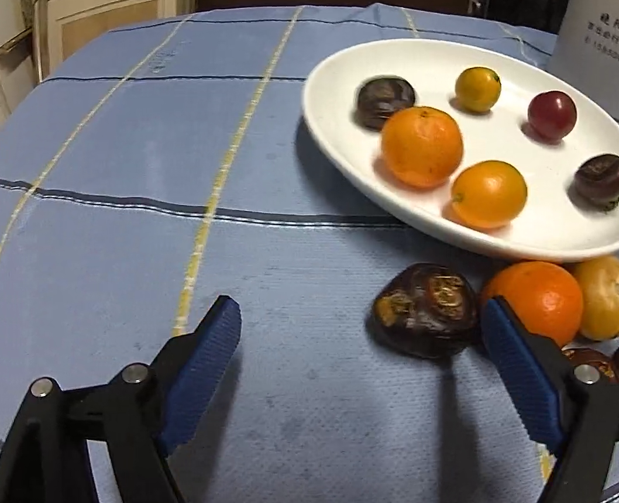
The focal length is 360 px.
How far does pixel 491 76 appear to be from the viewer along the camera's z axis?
0.751ft

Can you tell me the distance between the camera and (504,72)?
0.890 feet

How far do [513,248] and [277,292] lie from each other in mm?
107

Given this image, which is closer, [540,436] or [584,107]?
[540,436]

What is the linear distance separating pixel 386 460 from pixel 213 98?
0.279 m

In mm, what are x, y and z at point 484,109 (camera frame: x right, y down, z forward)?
(137, -111, 244)

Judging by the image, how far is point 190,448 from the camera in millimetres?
124

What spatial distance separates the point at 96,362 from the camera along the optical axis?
0.144 meters

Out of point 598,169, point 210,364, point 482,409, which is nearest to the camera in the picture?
point 210,364

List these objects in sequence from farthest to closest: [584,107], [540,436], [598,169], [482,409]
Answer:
[584,107]
[598,169]
[482,409]
[540,436]

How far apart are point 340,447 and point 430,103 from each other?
0.818 feet

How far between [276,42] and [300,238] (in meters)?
0.277

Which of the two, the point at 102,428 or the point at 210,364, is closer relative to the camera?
the point at 102,428

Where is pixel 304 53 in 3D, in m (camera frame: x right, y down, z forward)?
(-0.010, -0.202, 0.330)

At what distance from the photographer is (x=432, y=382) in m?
0.138

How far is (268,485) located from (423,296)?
9.8 centimetres

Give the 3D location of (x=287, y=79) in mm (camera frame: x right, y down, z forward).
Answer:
(-23, -151, 294)

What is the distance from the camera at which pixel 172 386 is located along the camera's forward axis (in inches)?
3.08

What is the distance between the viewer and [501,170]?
15.6cm

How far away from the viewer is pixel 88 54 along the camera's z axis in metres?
0.364

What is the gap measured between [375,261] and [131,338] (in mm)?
125

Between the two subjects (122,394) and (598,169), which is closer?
(122,394)

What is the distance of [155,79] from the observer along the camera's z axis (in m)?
0.303
